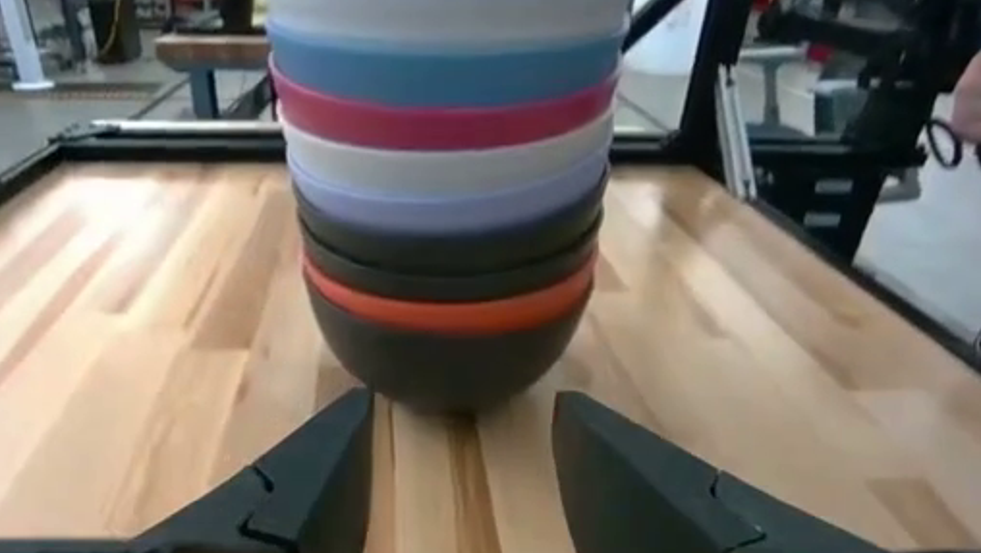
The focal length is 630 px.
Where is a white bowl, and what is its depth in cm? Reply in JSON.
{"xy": [394, 0], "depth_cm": 19.2}
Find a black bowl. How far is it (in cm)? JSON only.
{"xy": [448, 374], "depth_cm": 27.6}
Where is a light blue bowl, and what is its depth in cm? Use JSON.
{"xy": [364, 72], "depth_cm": 20.8}
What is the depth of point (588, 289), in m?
0.291
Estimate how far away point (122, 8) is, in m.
5.548
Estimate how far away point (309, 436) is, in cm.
8.6
